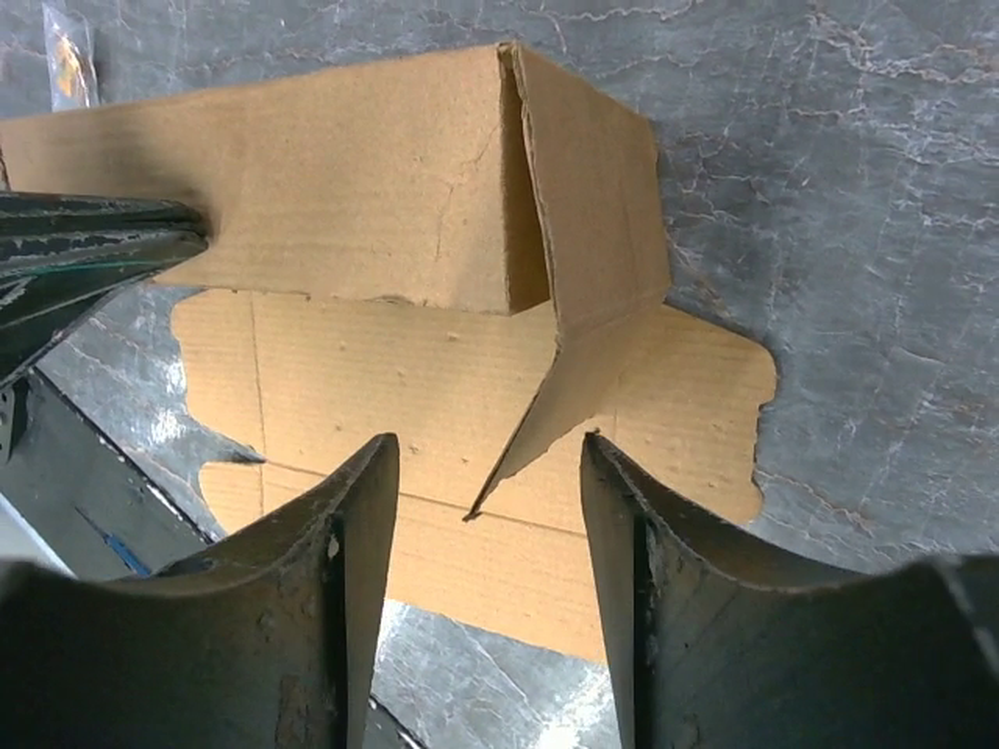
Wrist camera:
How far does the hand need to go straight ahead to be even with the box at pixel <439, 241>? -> 19 millimetres
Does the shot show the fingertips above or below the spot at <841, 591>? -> above
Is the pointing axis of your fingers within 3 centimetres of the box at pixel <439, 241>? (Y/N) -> N
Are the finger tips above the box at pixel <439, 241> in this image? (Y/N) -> N
